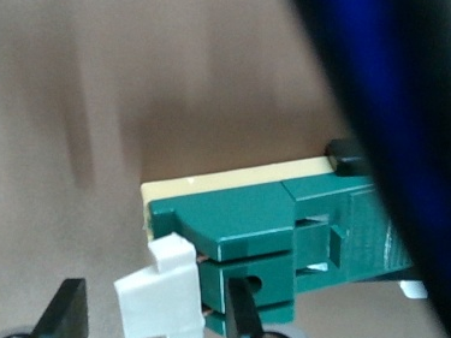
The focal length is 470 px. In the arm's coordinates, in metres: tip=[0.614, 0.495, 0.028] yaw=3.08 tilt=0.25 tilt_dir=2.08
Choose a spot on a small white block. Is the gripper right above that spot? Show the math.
Small white block: at (158, 308)
Spot straight below the gripper: (153, 306)
Offset right in the picture ≈ 0.000 m
Offset up in the picture ≈ 0.010 m
Picture right, in the arm's axes = (cos(yaw), sin(yaw)) = (cos(3.08), sin(3.08)) = (-0.998, 0.062)
Picture up, in the arm's axes = (-sin(yaw), cos(yaw)) = (-0.062, -0.998)
Move = offset right · picture right + offset up · picture up = 0.000 · (-0.998, 0.062) + 0.010 · (-0.062, -0.998) = (-0.001, -0.010) m
Goal = tip + move = (0.614, 0.495) + (-0.001, -0.010) = (0.613, 0.485) m
Distance to move = √((-0.001)² + (-0.010)²) = 0.010 m
Lined up (within 0.02 m)? 0.010 < 0.02, so yes
